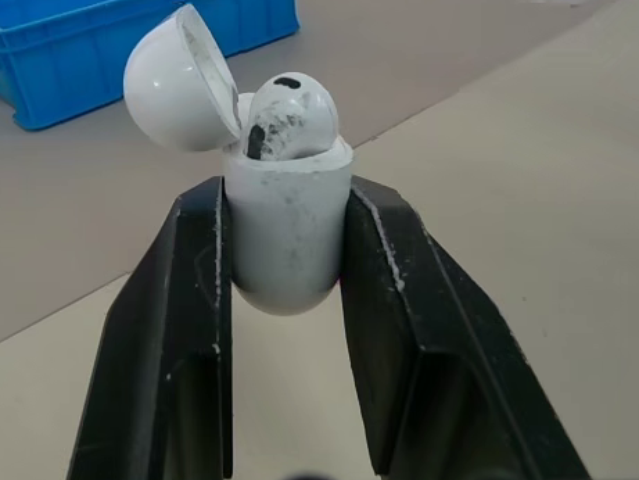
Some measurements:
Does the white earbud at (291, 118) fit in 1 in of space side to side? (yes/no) yes
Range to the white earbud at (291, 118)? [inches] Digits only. 3
